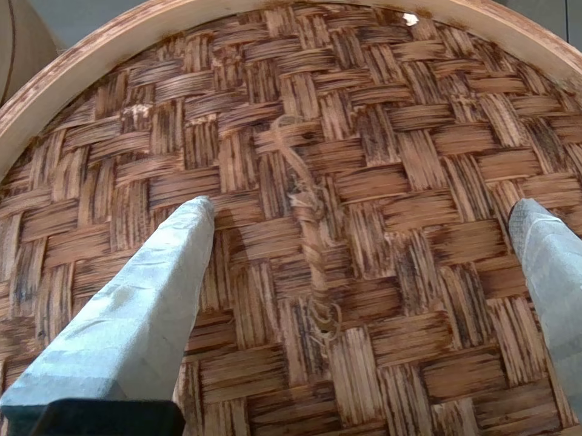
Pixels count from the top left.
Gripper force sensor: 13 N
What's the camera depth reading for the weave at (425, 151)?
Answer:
5.3 inches or so.
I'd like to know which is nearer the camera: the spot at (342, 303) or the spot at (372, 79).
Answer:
The spot at (342, 303) is in front.
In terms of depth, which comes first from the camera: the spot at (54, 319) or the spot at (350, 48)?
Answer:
The spot at (54, 319) is nearer the lens.
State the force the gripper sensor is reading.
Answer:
The gripper force sensor reads 13 N.
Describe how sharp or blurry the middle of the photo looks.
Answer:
Fairly sharp, slightly grainy
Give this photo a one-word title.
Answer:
Woven
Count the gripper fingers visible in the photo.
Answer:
Two fingers
